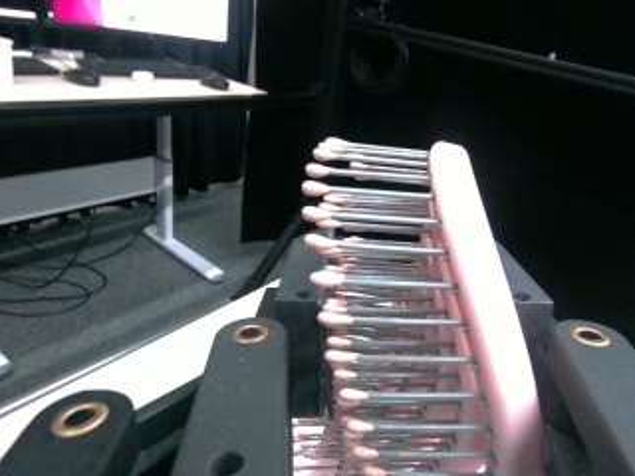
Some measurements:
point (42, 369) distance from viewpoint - 1.27 metres
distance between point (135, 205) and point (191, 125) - 0.47 metres
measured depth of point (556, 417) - 0.07 metres
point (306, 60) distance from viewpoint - 1.48 metres
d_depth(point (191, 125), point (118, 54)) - 0.58 metres
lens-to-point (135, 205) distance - 2.16 metres
